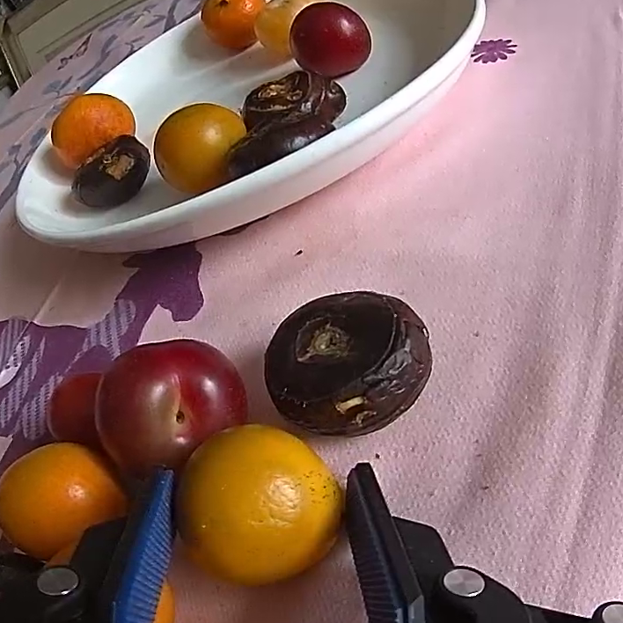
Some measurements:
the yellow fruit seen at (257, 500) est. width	3.5 cm.
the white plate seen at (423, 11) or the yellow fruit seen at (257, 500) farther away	The white plate.
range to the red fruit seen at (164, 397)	13.0 cm.
